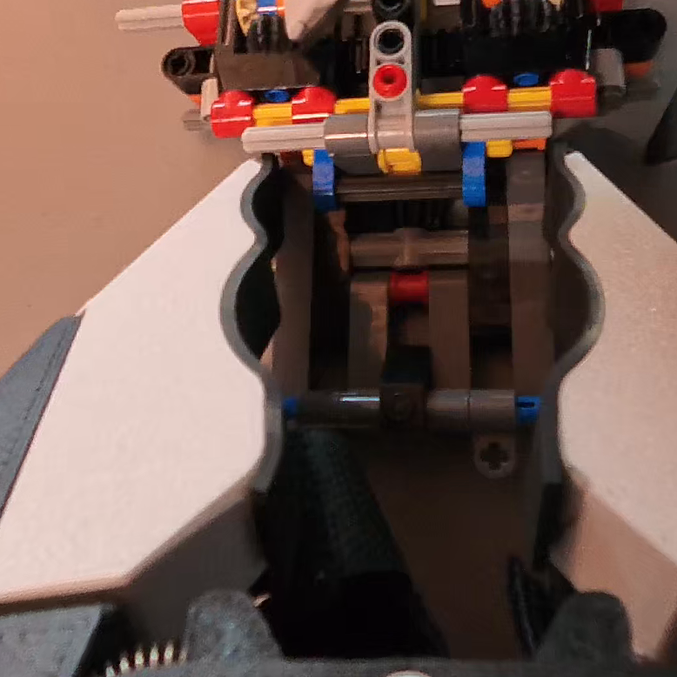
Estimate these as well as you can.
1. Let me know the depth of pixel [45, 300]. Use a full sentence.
From the viewpoint of this photo, pixel [45, 300] is 16.6 centimetres away.
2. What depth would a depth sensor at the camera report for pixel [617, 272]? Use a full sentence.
From where the picture was taken, pixel [617, 272] is about 9.5 centimetres away.
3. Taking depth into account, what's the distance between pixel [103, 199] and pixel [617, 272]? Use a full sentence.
A straight line from pixel [103, 199] to pixel [617, 272] would be 11.9 centimetres long.
